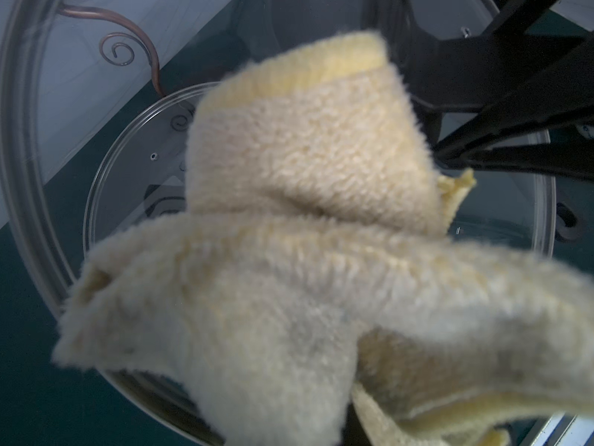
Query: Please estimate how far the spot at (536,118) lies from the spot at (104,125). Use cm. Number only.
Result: 57.3
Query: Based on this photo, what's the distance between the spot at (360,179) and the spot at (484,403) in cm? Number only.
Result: 5.6
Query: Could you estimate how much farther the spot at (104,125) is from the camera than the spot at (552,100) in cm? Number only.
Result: 37.6
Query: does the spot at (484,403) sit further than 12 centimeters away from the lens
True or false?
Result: false
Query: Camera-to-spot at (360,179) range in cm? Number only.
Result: 5.5
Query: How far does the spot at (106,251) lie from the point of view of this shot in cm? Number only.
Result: 7.3
